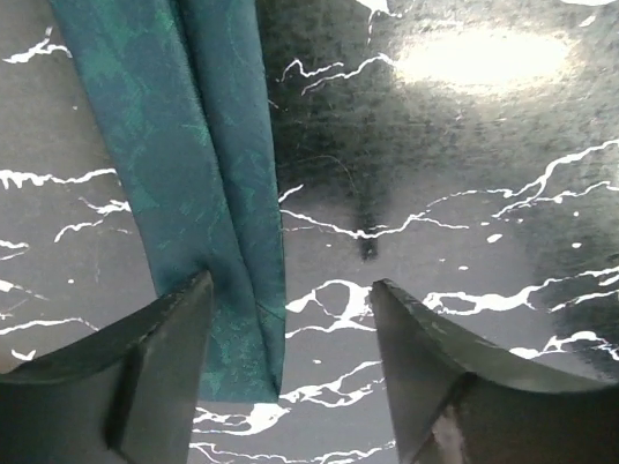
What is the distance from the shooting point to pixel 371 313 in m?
0.173

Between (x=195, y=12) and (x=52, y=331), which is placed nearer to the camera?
(x=195, y=12)

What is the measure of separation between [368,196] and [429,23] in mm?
52

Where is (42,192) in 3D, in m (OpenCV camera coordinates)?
(-0.084, -0.013, 0.139)

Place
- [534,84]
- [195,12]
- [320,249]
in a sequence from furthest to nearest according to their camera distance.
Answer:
1. [320,249]
2. [534,84]
3. [195,12]

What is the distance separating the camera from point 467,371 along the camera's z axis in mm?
74

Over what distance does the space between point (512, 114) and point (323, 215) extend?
63 millimetres

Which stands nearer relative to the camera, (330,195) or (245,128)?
(245,128)

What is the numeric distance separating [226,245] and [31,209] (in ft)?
0.215

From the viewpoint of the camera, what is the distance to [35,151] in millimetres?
131

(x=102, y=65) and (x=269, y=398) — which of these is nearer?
(x=102, y=65)

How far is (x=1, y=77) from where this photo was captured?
0.390 feet

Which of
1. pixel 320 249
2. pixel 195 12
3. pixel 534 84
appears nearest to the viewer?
pixel 195 12

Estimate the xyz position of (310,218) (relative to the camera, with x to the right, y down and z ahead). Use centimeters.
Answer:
(0.0, -0.4, 14.8)

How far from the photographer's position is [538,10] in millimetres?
114

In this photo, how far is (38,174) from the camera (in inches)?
5.33

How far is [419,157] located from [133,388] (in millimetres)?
100

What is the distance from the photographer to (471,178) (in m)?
0.141

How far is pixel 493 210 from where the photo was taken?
148 millimetres

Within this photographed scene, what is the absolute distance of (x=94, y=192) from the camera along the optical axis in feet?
0.458

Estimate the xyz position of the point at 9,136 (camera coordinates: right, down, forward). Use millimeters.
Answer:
(-88, -28, 128)

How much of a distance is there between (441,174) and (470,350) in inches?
2.68

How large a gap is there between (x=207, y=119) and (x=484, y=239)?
0.326 ft
